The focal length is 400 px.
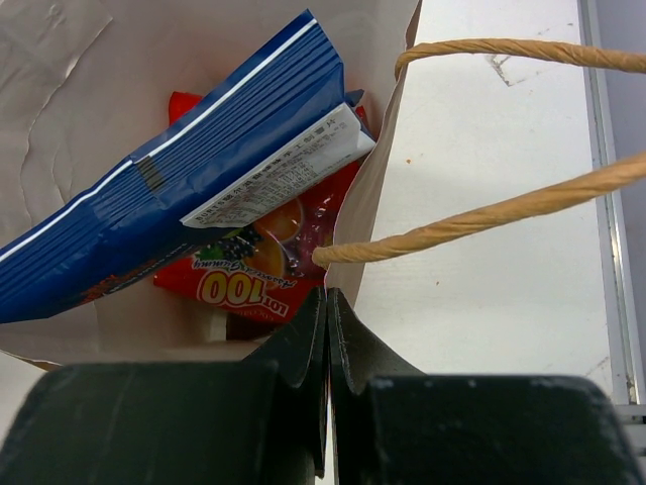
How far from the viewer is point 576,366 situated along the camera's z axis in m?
0.380

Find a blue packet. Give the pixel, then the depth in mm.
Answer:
(192, 182), 105 mm

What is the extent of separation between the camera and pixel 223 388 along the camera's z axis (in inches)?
1.27

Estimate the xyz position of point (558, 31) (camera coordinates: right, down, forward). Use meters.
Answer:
(0.251, -0.240, 0.433)

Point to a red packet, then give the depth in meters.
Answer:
[252,282], 0.265 meters

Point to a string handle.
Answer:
[485,212]

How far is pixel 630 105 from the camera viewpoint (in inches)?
16.77

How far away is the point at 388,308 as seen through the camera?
38.5cm

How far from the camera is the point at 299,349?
3.45 inches

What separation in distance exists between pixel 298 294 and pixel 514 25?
1.287ft

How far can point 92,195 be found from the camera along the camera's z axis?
0.106 metres

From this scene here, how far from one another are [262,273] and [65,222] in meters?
0.161

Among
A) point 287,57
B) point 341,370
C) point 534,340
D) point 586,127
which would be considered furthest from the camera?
point 586,127

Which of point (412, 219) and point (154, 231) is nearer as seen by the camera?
point (154, 231)

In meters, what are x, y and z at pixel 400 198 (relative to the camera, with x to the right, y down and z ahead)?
(0.070, -0.051, 0.402)

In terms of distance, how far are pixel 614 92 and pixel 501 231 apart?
0.221 metres

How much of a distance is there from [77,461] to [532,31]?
534 millimetres

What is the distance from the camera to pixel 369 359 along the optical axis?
8.2 centimetres

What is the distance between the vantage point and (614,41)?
17.34 inches

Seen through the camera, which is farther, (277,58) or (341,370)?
(277,58)
